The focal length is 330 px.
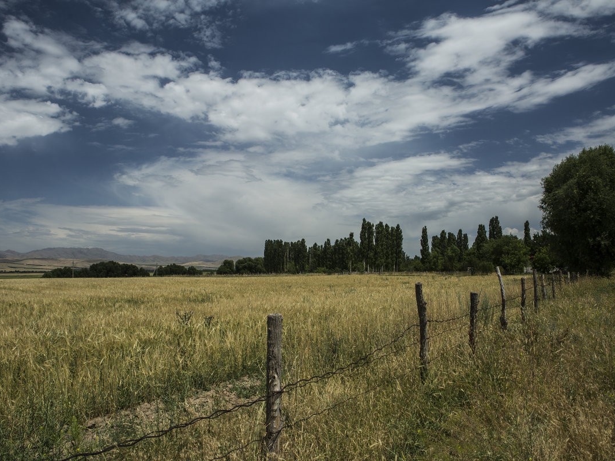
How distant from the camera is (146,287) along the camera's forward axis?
27.3 metres

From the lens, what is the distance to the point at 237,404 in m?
4.76

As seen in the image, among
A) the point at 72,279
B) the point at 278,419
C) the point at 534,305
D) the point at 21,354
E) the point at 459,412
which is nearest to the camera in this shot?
the point at 278,419

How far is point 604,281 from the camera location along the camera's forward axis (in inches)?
833

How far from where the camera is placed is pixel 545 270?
195 ft

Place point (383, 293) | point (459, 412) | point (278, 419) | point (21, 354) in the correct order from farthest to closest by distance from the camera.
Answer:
point (383, 293) → point (21, 354) → point (459, 412) → point (278, 419)

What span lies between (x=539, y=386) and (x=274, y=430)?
3.91m

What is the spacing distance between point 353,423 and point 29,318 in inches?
428

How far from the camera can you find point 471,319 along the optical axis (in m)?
6.17

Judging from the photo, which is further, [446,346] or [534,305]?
[534,305]

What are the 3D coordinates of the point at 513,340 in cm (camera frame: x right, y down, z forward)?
(421, 226, 680)

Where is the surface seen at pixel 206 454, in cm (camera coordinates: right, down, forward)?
(-103, 229, 339)

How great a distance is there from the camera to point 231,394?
5.20 meters

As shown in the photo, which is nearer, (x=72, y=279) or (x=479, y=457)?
(x=479, y=457)

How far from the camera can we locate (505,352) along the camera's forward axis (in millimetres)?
5839

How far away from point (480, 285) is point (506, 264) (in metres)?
54.1

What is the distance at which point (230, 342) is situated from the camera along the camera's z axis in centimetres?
673

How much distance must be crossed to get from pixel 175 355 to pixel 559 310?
1113 cm

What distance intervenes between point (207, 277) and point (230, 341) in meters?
67.9

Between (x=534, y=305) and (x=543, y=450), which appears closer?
(x=543, y=450)

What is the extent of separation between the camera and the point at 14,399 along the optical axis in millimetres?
4295

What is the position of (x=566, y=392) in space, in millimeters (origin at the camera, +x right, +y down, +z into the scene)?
(3561, 2240, 4590)

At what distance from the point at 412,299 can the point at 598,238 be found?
2222 cm
